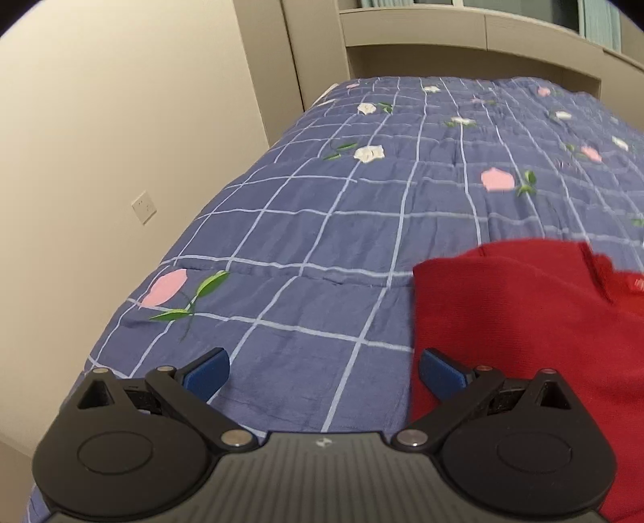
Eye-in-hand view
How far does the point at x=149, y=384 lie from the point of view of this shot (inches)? The point at x=149, y=384 appears at a camera distance of 3.2 inches.
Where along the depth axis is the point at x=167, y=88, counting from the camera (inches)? The camera sees the point at x=167, y=88 at a depth of 35.1 inches.
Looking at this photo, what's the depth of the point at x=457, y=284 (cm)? The point at x=457, y=284 lies at roughly 16.6 centimetres from the camera.
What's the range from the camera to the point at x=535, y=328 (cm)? The estimated depth of the point at x=535, y=328 from the camera is 12.8 centimetres.
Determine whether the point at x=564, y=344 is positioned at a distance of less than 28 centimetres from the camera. yes
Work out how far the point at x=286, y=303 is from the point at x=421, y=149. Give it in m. The point at x=286, y=303 and the point at x=421, y=149 sit about 0.294 metres from each other.
